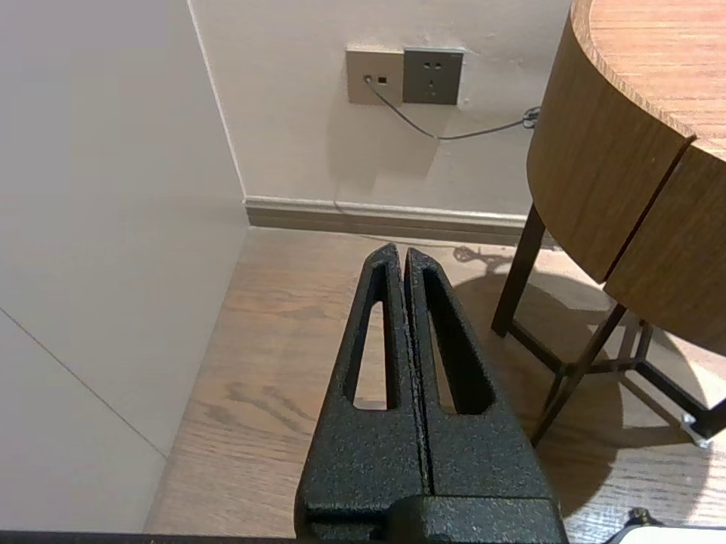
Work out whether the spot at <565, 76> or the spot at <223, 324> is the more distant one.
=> The spot at <223, 324>, I'd say.
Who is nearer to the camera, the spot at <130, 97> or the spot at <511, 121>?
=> Looks like the spot at <130, 97>.
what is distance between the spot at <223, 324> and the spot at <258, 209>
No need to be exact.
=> 25 cm or so.
